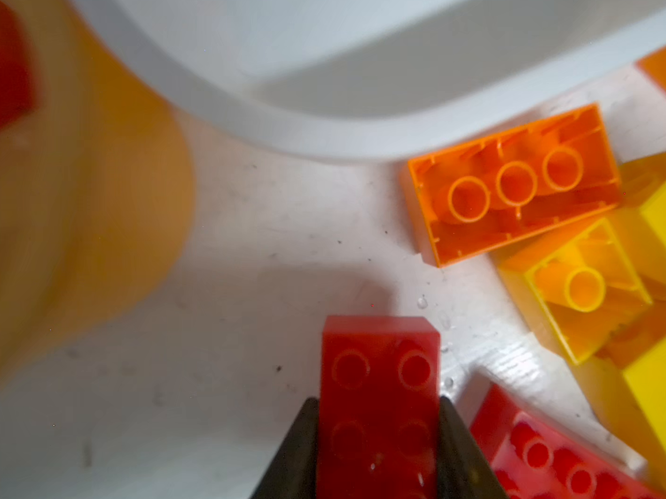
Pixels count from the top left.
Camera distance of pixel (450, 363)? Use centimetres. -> About 11.3 cm.
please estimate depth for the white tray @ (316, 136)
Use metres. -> About 0.048 m.
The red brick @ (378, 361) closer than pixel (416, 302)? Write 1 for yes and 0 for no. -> 1
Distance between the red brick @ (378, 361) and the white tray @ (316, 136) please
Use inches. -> About 2.1 in.
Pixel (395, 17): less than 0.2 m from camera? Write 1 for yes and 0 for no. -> 1
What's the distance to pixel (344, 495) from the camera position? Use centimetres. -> About 8.0 cm.
